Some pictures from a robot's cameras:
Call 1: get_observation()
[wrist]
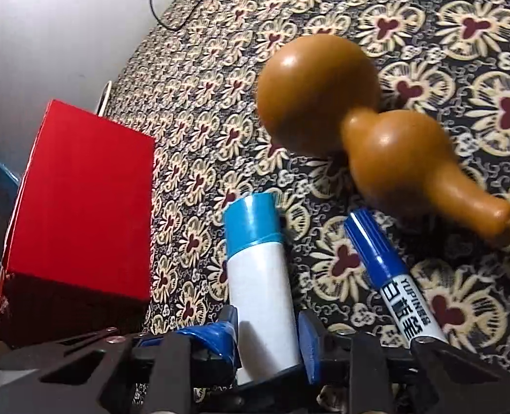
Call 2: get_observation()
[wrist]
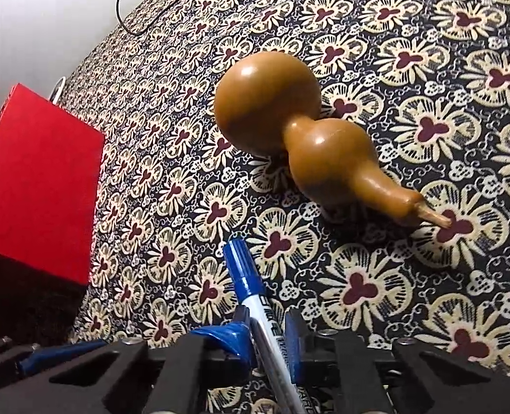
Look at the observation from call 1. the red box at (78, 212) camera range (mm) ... 286
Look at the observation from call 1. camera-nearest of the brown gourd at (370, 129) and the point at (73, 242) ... brown gourd at (370, 129)
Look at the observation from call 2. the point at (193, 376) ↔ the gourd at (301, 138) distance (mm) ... 112
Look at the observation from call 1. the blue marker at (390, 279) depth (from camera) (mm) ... 122
